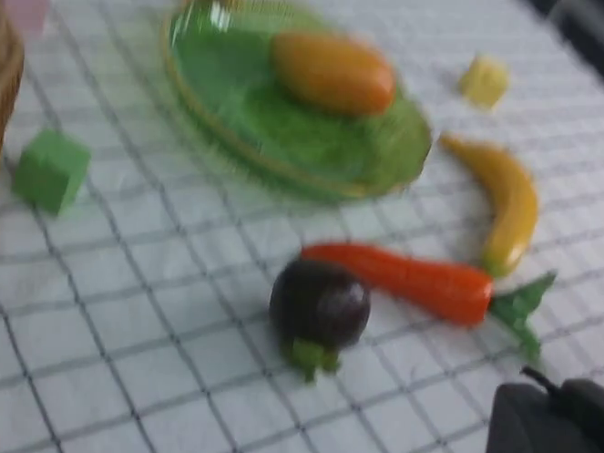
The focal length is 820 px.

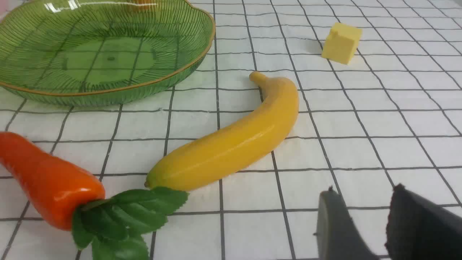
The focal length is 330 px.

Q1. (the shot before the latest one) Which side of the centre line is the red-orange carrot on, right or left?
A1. right

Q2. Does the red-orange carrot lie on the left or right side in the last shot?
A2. left

